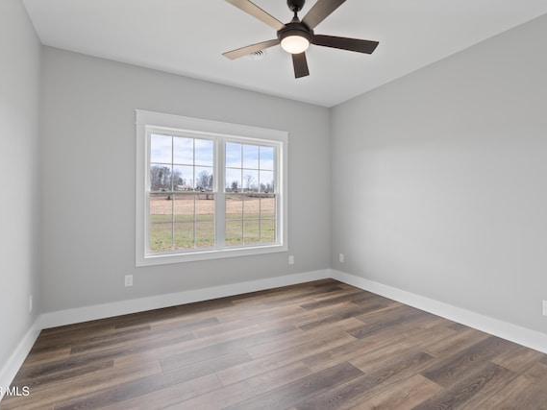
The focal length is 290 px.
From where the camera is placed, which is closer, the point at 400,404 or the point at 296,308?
the point at 400,404

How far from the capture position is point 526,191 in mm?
2490

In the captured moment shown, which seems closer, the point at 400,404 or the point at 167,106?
the point at 400,404

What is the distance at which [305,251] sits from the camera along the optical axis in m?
4.61

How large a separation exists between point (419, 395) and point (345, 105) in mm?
3880

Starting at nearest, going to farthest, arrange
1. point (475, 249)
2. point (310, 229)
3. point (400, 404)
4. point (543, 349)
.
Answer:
point (400, 404) → point (543, 349) → point (475, 249) → point (310, 229)

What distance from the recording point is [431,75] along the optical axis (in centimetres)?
328

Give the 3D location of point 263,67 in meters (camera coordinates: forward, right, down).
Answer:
(3.41, -0.10, -1.60)

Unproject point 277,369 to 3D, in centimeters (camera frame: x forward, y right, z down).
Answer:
(222, 3, 125)

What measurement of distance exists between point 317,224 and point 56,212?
133 inches

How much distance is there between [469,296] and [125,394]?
10.4 feet

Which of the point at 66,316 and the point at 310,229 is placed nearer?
the point at 66,316

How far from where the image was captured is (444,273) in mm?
3160

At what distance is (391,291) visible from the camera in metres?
3.76

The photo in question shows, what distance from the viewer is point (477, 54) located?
2.84 meters

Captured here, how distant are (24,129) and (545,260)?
450 cm

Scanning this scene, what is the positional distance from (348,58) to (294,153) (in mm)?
1652

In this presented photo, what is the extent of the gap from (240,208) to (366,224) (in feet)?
6.02

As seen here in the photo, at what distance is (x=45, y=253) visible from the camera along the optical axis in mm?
3039

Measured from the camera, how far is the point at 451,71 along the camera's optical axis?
3075 millimetres

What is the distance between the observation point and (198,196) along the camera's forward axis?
3876 millimetres

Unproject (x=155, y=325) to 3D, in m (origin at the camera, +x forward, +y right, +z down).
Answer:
(3.04, -1.20, 1.24)

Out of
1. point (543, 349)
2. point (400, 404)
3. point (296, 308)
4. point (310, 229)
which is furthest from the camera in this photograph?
point (310, 229)
